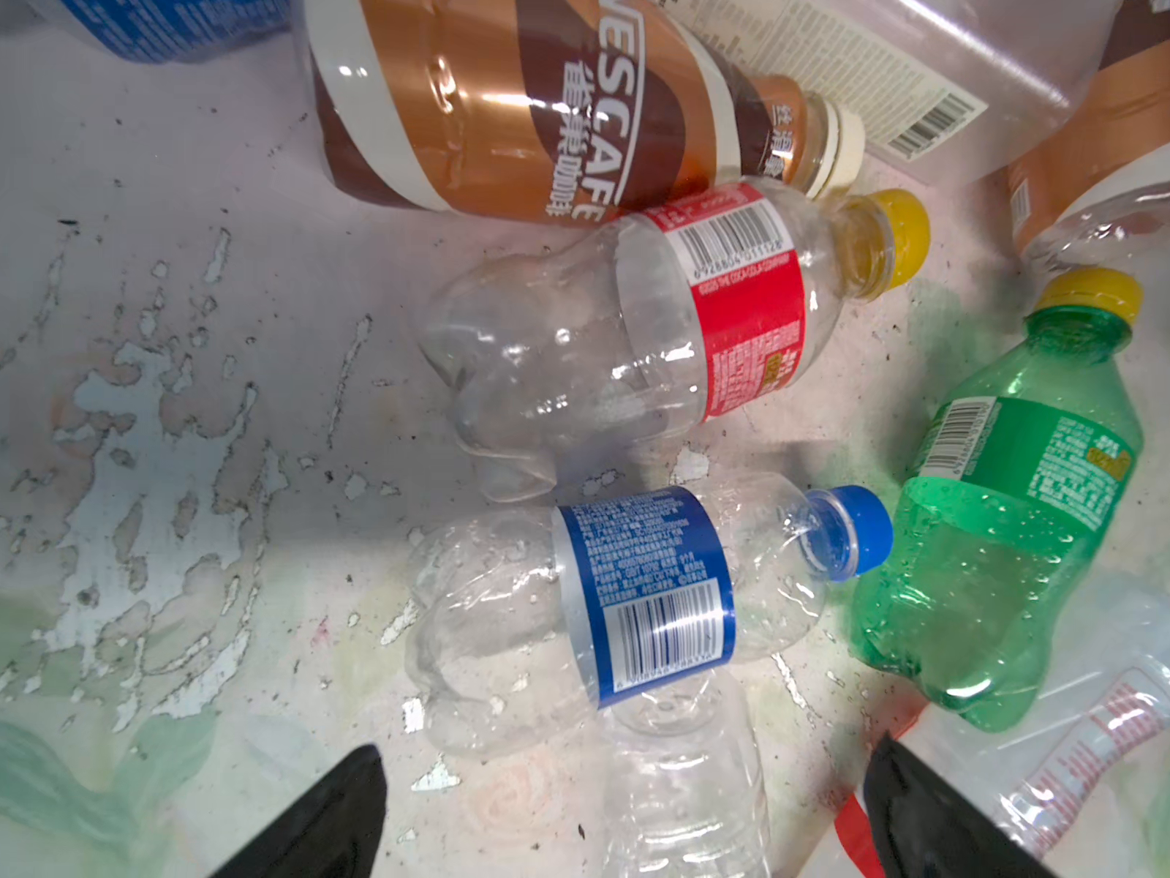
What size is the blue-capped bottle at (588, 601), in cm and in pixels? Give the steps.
Actual size ≈ 15.7 cm
Edge pixels: (407, 662), (880, 504)
Size in pixels = √((880 - 407)² + (662 - 504)²) = 499 px
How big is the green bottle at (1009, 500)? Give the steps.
Actual size ≈ 15.8 cm
Edge pixels: (923, 691), (1114, 271)
Size in pixels = √((1114 - 923)² + (691 - 271)²) = 461 px
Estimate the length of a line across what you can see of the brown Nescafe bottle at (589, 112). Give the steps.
Actual size ≈ 15.6 cm
Edge pixels: (316, 112), (851, 112)
Size in pixels = 851 - 316 = 535 px
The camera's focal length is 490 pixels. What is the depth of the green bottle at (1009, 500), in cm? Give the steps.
Depth = focal length · actual size / size in pixels = 490 · 15.8 / 461 = 16.8 cm
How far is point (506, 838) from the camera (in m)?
0.187
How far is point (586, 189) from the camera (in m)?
0.135
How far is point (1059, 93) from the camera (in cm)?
15.3
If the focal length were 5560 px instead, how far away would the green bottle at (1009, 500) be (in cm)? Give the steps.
Depth = focal length · actual size / size in pixels = 5560 · 15.8 / 461 = 190.6 cm
